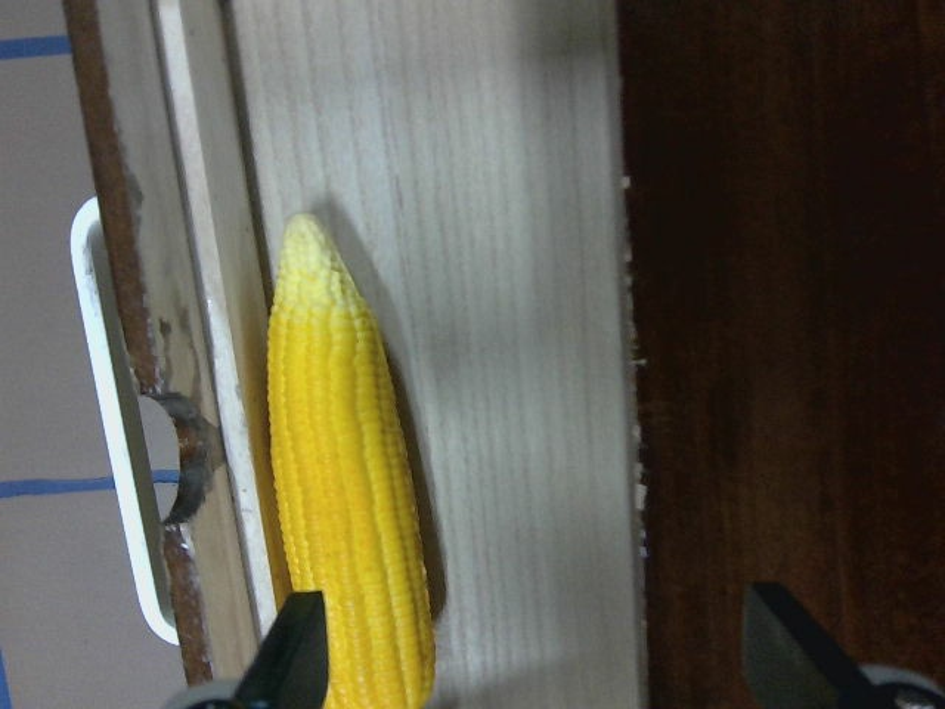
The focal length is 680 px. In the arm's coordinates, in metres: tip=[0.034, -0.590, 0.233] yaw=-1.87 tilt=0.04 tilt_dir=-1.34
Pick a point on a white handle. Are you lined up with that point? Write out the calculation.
White handle: pixel (115, 387)
Going straight down, the gripper lands at: (499, 469)
Error right in the picture ≈ -0.135 m
Error up in the picture ≈ 0.042 m
Picture right, in the arm's axes = (cos(yaw), sin(yaw)) = (cos(-1.87), sin(-1.87)) = (-0.295, -0.956)
Picture up, in the arm's axes = (-sin(yaw), cos(yaw)) = (0.956, -0.295)
Move = error right × picture right + error up × picture up = -0.135 × (-0.295, -0.956) + 0.042 × (0.956, -0.295) = (0.080, 0.117) m
New position = tip + move = (0.034, -0.590) + (0.080, 0.117) = (0.114, -0.473) m
Length of the move = √(0.080² + 0.117²) = 0.142 m
Lined up (within 0.02 m)? 0.142 ≥ 0.02, so no
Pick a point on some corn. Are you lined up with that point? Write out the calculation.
Corn: pixel (340, 451)
Going straight down, the gripper lands at: (499, 469)
Error right in the picture ≈ -0.058 m
Error up in the picture ≈ 0.017 m
Picture right, in the arm's axes = (cos(yaw), sin(yaw)) = (cos(-1.87), sin(-1.87)) = (-0.295, -0.956)
Picture up, in the arm's axes = (-sin(yaw), cos(yaw)) = (0.956, -0.295)
Move = error right × picture right + error up × picture up = -0.058 × (-0.295, -0.956) + 0.017 × (0.956, -0.295) = (0.033, 0.050) m
New position = tip + move = (0.034, -0.590) + (0.033, 0.050) = (0.067, -0.540) m
Length of the move = √(0.033² + 0.050²) = 0.060 m
Lined up (within 0.02 m)? 0.060 ≥ 0.02, so no
